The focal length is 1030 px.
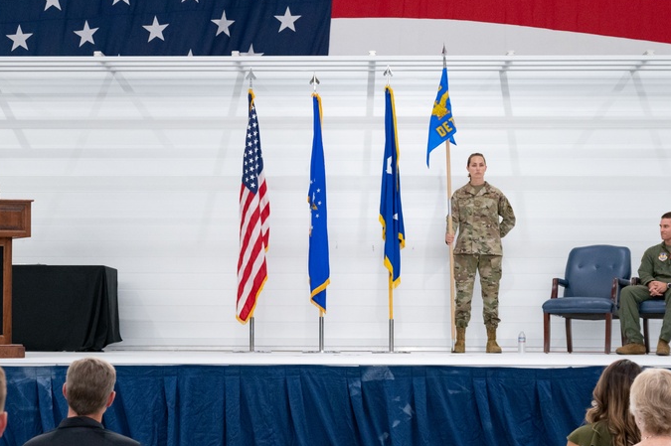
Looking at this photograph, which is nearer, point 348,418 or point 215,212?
point 348,418

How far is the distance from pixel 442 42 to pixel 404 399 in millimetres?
4524

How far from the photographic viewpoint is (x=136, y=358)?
760 cm

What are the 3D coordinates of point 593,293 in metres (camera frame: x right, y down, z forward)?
(2.25, 0.62, 8.99)

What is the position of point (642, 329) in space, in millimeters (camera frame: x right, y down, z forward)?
(2946, 1022, 9900)

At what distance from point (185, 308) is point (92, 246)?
3.49 feet

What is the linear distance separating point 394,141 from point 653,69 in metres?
2.62

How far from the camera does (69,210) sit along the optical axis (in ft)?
32.1

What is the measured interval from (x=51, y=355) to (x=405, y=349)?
10.7 ft

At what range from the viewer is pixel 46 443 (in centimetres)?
316

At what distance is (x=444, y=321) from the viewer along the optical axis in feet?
31.4

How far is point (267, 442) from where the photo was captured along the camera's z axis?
21.1ft

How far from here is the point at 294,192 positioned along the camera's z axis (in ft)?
32.0

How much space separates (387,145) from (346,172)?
36.2 inches

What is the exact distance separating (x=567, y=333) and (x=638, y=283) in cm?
73

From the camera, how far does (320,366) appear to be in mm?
6452

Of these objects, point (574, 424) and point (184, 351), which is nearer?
point (574, 424)

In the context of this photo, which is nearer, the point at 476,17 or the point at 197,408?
the point at 197,408

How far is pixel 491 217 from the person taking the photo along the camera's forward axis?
29.3ft

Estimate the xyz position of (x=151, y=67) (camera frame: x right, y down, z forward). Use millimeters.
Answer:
(-1707, -1448, 9541)

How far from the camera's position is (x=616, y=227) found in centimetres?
967
